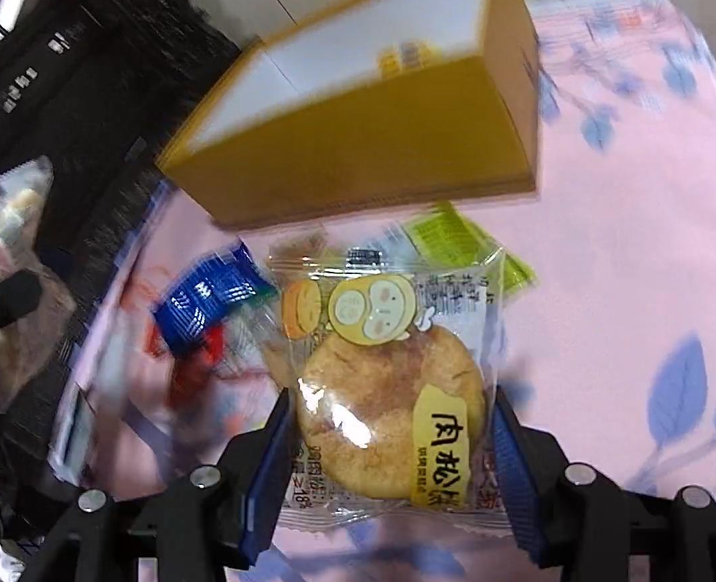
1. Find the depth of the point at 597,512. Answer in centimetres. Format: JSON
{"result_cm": 5.7}
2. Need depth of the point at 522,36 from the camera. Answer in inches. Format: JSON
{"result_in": 10.6}
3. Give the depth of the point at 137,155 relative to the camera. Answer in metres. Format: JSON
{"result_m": 0.556}
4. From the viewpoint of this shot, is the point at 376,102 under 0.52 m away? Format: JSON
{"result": true}
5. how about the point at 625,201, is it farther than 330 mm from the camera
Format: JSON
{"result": false}
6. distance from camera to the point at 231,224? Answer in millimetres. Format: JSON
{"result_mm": 427}
